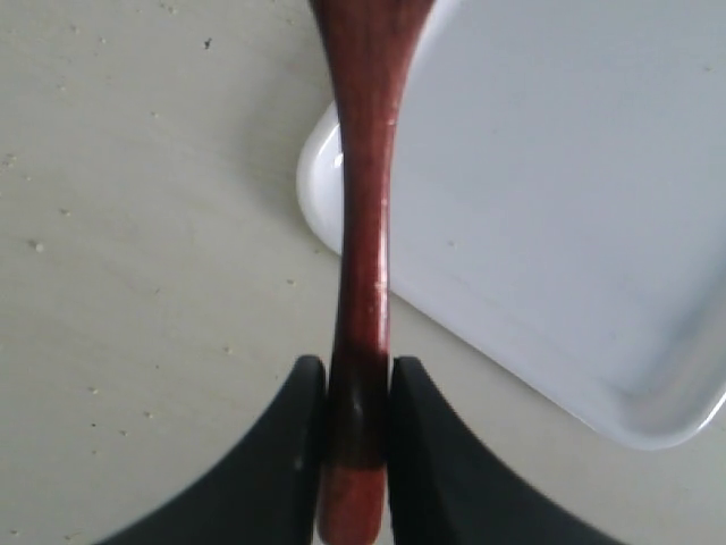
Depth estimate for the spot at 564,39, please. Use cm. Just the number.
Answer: 22.8
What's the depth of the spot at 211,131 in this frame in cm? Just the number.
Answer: 22.5
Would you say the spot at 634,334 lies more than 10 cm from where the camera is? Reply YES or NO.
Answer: YES
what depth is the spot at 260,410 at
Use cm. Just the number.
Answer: 23.3
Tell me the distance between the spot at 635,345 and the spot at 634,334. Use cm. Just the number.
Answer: 0.5
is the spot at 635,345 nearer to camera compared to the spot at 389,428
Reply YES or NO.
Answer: NO
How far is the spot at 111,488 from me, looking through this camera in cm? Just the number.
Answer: 23.3
